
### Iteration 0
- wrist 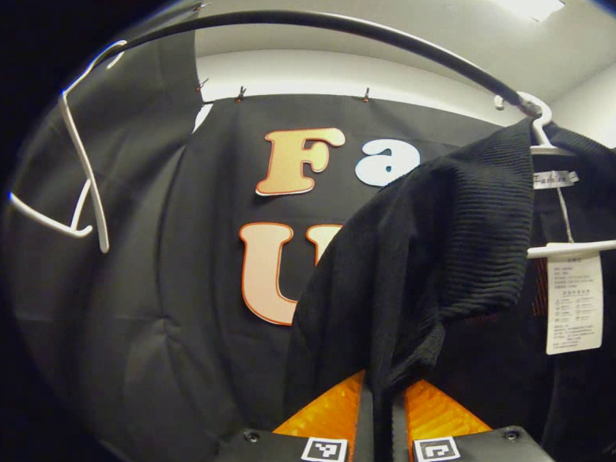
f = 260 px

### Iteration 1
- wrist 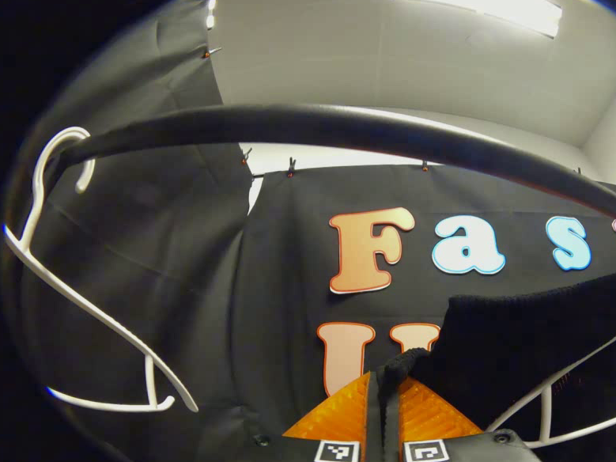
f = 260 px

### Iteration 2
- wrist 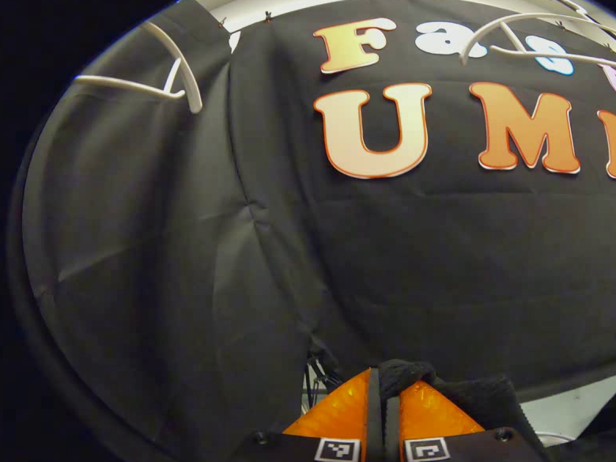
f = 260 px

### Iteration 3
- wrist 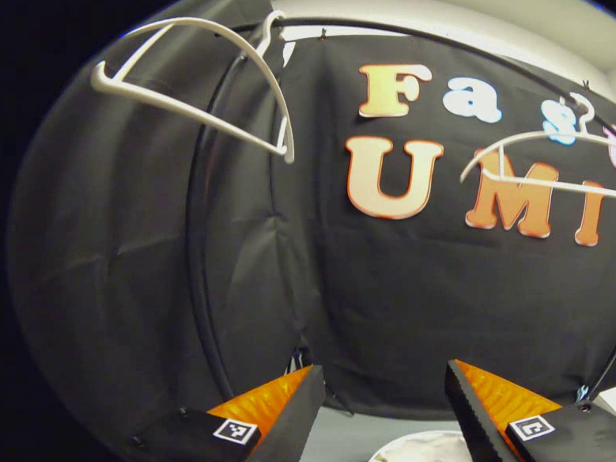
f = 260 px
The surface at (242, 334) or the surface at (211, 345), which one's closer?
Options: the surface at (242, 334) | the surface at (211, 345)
the surface at (211, 345)
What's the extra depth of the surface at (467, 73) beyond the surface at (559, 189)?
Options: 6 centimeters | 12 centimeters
12 centimeters
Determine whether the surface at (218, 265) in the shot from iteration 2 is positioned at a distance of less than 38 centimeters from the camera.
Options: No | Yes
No
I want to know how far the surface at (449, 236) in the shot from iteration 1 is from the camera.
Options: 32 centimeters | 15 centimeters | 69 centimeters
69 centimeters
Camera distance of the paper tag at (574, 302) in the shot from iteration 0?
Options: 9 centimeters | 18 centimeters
9 centimeters
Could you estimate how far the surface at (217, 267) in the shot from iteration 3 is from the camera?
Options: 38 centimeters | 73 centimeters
73 centimeters
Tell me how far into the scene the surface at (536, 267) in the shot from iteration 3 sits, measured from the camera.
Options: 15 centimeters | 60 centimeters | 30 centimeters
60 centimeters
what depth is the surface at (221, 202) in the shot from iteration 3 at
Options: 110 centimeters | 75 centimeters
75 centimeters
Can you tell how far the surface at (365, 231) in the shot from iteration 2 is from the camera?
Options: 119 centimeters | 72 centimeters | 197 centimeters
72 centimeters
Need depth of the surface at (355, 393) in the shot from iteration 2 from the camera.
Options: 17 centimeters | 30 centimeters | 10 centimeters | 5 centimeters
10 centimeters
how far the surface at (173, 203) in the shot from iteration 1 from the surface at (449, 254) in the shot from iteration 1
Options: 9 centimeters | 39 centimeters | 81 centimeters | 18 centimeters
81 centimeters
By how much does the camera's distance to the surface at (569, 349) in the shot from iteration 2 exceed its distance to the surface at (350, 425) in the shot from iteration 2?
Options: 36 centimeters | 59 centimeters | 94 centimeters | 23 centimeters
36 centimeters
